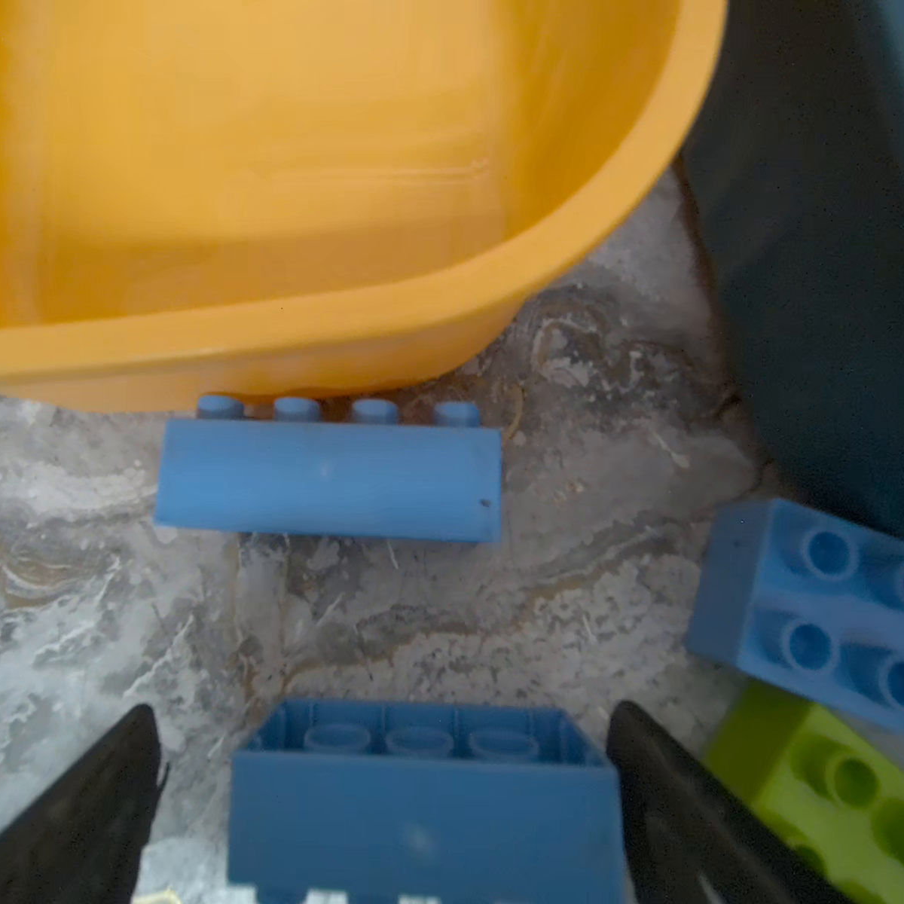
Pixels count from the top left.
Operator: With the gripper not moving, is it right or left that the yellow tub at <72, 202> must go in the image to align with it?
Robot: Right.
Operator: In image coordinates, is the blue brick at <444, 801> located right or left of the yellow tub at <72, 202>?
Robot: Right.
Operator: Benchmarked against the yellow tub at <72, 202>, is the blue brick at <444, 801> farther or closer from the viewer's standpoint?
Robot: Closer.
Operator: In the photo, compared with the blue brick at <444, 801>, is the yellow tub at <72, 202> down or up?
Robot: Up.
